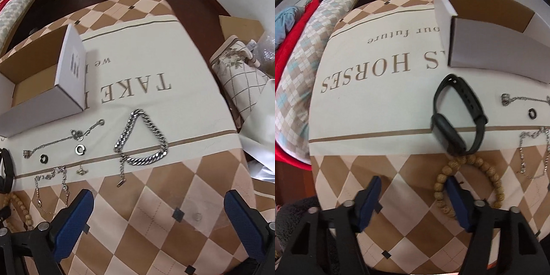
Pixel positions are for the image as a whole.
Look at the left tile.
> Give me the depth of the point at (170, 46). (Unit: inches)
Roughly 9.1 inches from the viewpoint.
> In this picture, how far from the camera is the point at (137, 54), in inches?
That's 9.2 inches.
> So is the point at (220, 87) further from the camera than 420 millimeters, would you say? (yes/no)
Yes
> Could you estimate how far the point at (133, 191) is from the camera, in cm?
18.8 centimeters or so.
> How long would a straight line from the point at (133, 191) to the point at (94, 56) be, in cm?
About 21.5 centimeters apart.
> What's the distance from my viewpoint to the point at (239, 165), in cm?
Roughly 17.4 centimeters.
